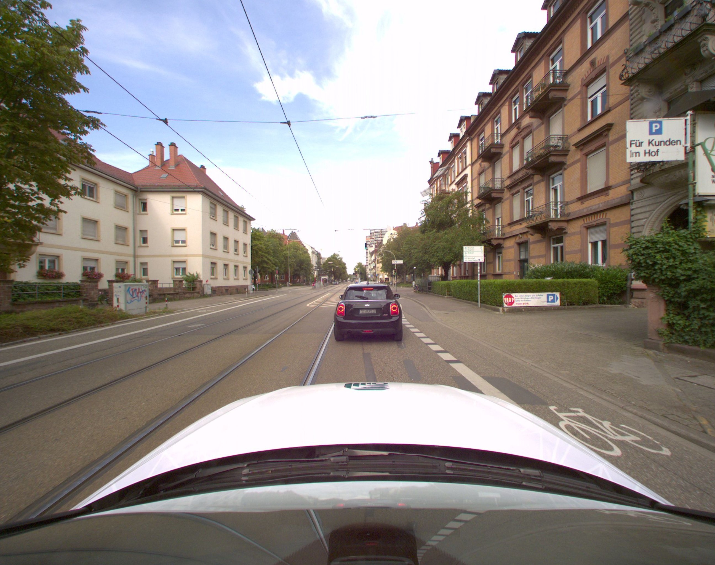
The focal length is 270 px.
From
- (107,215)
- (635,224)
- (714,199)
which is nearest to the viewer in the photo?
(714,199)

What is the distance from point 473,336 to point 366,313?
3109mm

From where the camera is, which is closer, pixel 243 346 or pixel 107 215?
pixel 243 346

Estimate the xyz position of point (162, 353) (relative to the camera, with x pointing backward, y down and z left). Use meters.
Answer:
(-5.94, 1.59, 4.44)

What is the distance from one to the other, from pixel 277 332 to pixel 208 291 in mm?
21179

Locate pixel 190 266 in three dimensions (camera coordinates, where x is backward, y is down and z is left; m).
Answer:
(-25.05, -1.33, 16.14)

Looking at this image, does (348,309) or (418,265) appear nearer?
(348,309)

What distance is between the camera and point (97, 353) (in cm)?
599

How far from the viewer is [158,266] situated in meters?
24.9

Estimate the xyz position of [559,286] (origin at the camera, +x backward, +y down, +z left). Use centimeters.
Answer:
(-1124, 24, -829)

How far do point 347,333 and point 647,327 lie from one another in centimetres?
608

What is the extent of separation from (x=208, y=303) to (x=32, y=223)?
1256 cm

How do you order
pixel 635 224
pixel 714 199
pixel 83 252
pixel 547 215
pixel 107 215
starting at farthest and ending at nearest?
pixel 107 215 > pixel 83 252 > pixel 547 215 > pixel 635 224 > pixel 714 199

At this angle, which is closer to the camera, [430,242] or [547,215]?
[547,215]

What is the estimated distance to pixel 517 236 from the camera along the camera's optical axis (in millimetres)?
19363

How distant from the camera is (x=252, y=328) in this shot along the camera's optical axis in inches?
352

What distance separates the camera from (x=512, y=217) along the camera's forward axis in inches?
784

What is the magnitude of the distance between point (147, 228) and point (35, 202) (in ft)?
63.7

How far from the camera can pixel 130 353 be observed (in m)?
5.94

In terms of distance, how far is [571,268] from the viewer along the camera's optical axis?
13.1m

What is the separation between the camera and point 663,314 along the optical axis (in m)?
5.06

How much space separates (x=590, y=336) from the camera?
6528 mm

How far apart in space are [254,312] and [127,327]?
500cm
